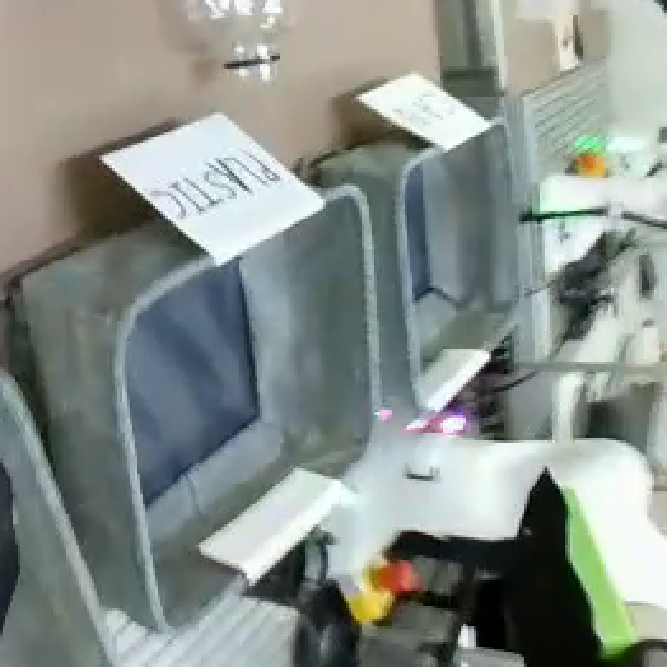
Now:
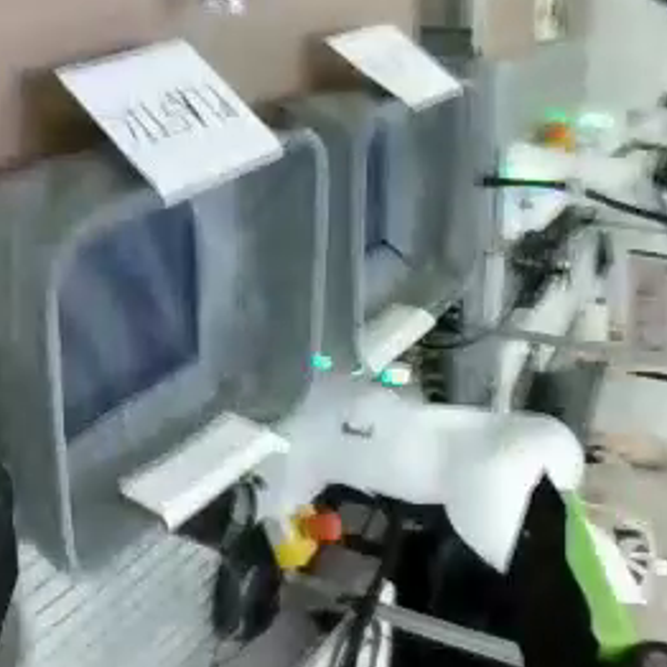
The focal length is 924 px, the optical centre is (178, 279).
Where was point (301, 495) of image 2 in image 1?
[372, 547]
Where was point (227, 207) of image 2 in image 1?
[276, 268]
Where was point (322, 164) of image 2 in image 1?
[364, 216]
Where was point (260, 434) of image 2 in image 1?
[328, 485]
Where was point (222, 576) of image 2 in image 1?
[301, 636]
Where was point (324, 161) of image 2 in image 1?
[366, 214]
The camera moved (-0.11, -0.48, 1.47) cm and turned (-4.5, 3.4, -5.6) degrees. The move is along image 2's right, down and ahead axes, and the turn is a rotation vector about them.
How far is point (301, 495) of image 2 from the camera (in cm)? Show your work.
Same point in image 1: (372, 547)
Lens distortion: too large to triangulate
Estimated depth ~ 99.6 cm
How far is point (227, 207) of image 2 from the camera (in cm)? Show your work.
Same point in image 1: (276, 268)
Lens distortion: small
With the camera's turn undone = (276, 268) rotated by (4.5, -3.4, 5.6) degrees = (225, 202)
Disparity in y = 202 - 207 = -5 px, too small to triangulate
Estimated depth ~ 68.9 cm
